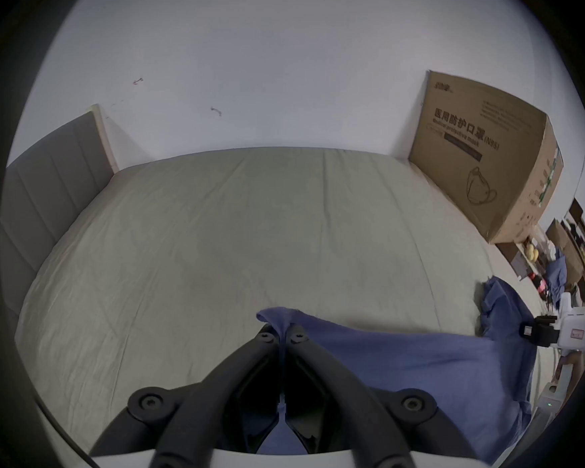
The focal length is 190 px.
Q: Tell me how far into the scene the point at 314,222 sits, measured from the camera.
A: 40 centimeters
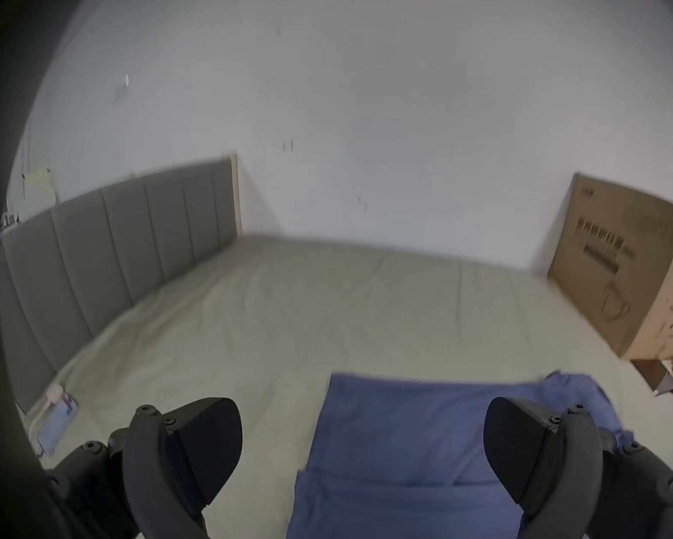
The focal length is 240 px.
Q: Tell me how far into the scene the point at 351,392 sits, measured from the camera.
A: 37 centimeters
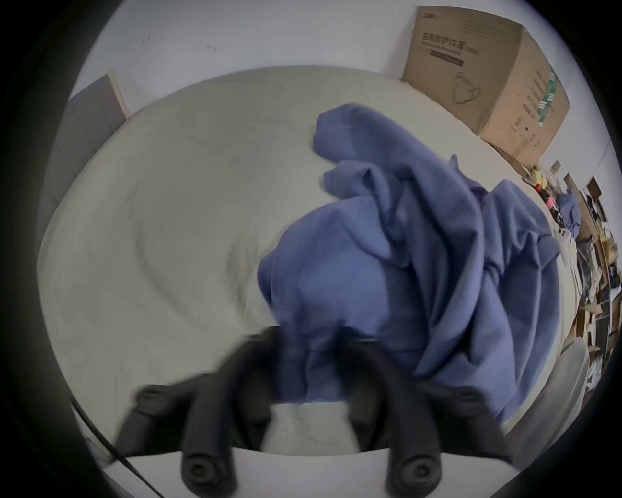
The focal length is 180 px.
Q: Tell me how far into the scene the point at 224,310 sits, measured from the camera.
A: 11 centimeters
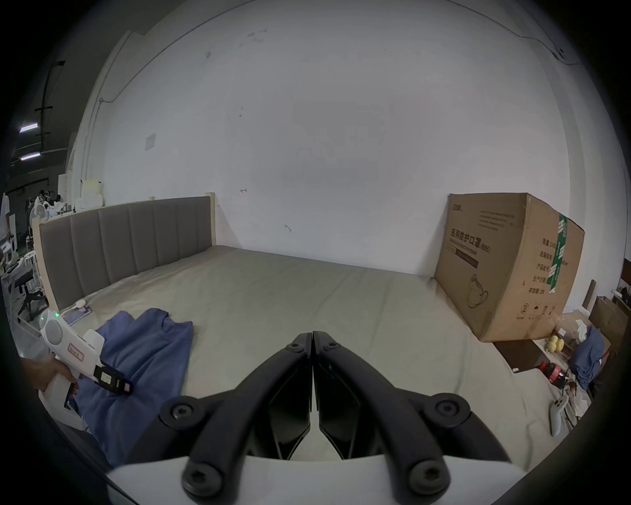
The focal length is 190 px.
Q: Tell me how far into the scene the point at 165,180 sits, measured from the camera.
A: 127 centimeters
